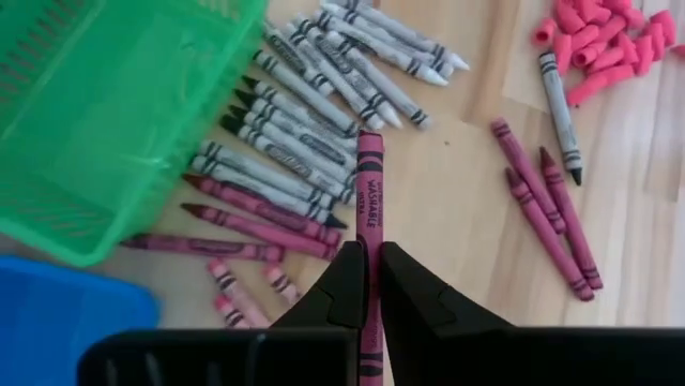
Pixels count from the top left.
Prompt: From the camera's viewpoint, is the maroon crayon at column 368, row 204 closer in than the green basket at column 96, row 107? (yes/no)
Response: Yes.

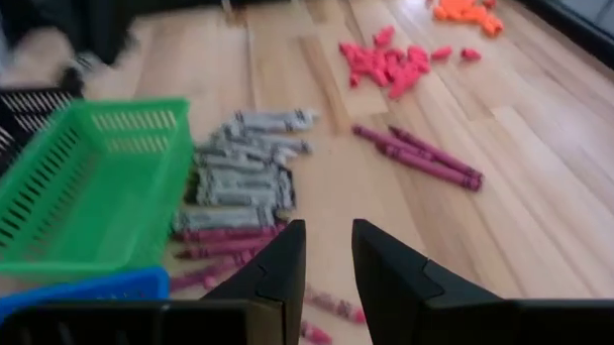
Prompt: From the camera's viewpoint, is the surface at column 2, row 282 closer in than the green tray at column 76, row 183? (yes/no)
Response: Yes.

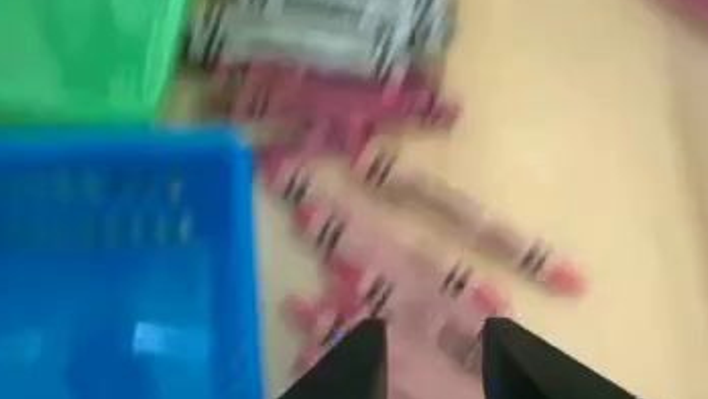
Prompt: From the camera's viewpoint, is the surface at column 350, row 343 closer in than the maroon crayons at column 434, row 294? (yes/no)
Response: Yes.

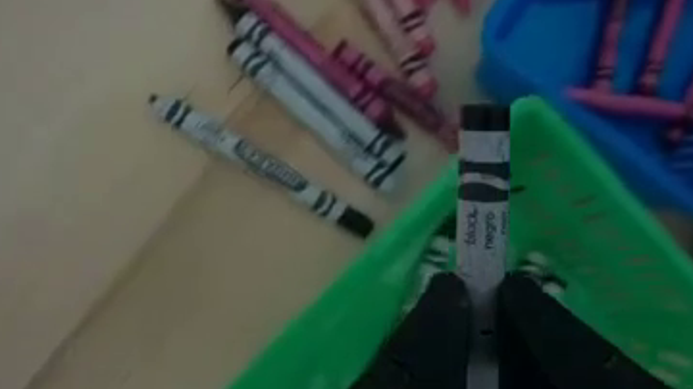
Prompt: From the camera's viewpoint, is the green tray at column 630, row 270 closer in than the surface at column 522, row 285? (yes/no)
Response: No.

